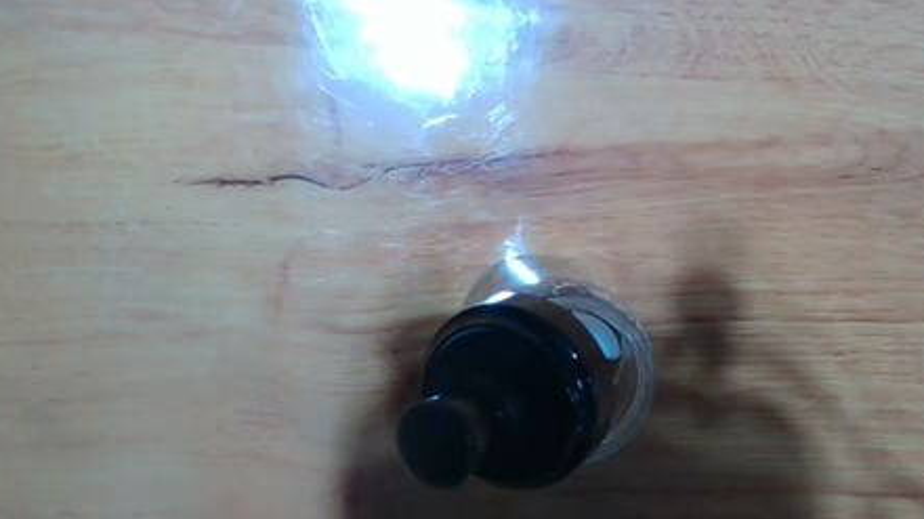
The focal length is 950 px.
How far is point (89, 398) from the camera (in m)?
0.432
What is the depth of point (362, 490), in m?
0.437
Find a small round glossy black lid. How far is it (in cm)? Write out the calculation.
Location: (507, 419)
Opposite edges: (425, 366), (601, 439)
Apparent size = sqrt((601 - 425)**2 + (439 - 366)**2) = 191 px
Actual size ~ 6.2 cm
Distance = focal length * actual size / apparent size = 950 * 6.2 / 191 = 30.8 cm
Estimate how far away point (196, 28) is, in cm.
39.9
